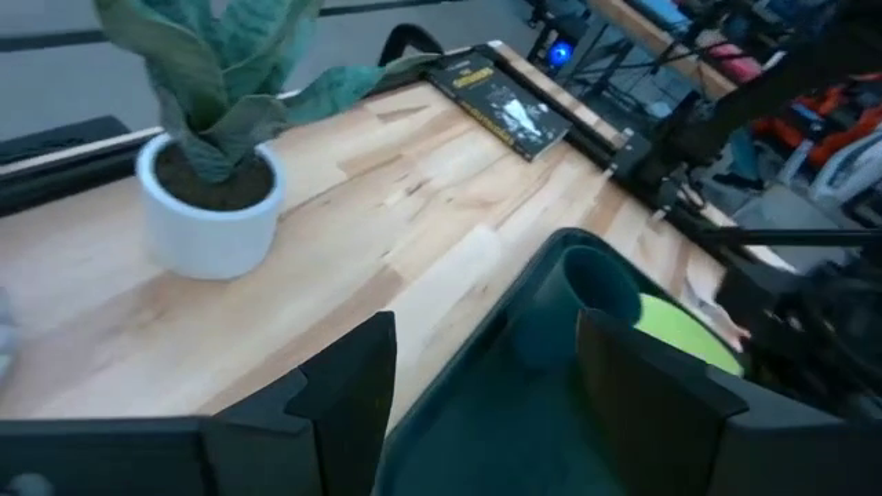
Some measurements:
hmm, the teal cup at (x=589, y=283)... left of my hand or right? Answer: Right.
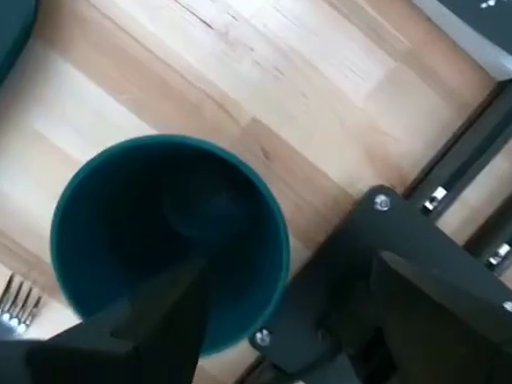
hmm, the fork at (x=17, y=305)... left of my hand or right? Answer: Left.
